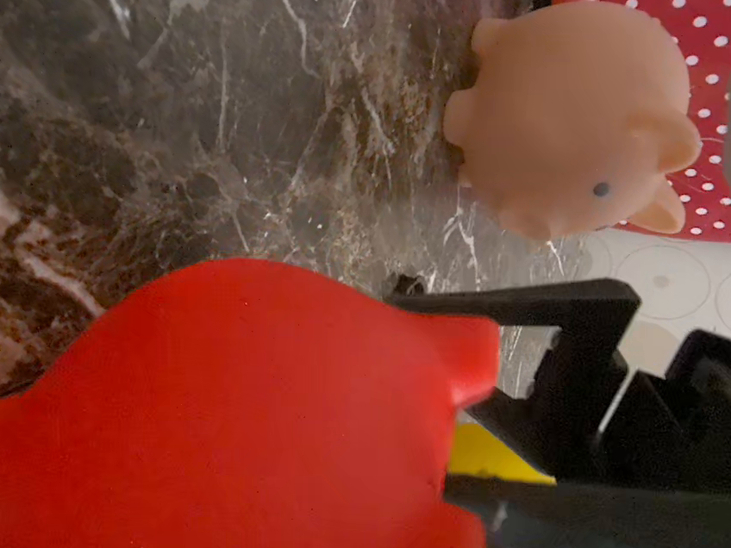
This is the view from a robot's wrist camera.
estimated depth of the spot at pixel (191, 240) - 177 millimeters
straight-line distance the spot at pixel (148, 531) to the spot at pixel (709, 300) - 972 millimeters
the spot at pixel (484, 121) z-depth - 337 millimeters
